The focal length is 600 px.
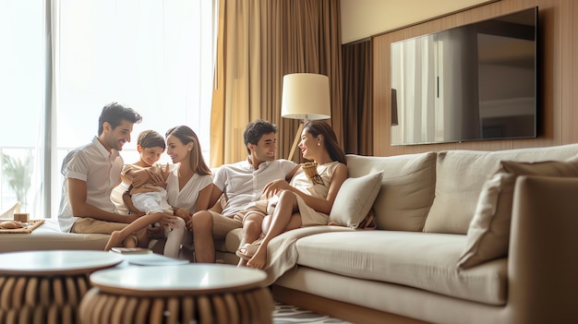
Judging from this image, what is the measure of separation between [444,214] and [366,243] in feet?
1.75

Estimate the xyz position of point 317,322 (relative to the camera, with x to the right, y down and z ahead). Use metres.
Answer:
(0.13, 0.76, 2.82)

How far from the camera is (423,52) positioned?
5059 millimetres

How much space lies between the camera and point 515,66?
433cm

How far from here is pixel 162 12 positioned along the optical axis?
210 inches

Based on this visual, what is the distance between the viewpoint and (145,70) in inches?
206

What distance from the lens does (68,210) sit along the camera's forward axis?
144 inches

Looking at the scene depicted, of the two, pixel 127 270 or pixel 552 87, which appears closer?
pixel 127 270

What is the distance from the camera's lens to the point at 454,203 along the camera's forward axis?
9.68ft

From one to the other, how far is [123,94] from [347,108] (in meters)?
2.29

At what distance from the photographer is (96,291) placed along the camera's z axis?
1.48 m

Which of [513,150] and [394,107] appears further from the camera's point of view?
[394,107]

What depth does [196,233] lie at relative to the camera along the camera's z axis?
3.60 m

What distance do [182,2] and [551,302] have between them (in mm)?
4344

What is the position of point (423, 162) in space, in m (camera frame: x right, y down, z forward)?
(0.73, 0.00, 3.26)

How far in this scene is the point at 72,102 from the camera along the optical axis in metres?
4.90

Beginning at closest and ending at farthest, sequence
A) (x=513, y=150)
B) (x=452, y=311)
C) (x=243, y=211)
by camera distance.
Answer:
(x=452, y=311), (x=513, y=150), (x=243, y=211)

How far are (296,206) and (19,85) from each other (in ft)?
8.77

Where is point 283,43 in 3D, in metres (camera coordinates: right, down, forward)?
(-0.05, -1.16, 5.87)

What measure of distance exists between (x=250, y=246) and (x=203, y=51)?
2791mm

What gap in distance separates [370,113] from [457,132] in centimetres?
131

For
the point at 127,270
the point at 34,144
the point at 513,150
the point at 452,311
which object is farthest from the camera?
the point at 34,144

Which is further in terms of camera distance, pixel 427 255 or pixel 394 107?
pixel 394 107
